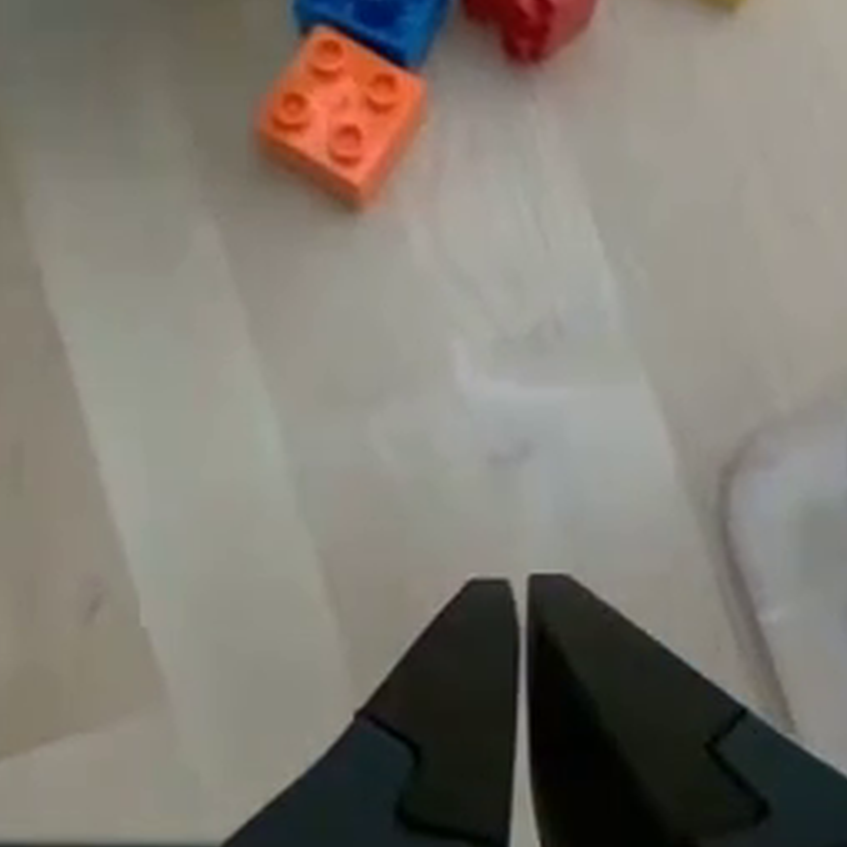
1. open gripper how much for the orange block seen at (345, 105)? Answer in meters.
Just about 0.034 meters.
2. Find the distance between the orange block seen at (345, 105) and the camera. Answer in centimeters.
26.7 centimeters or so.
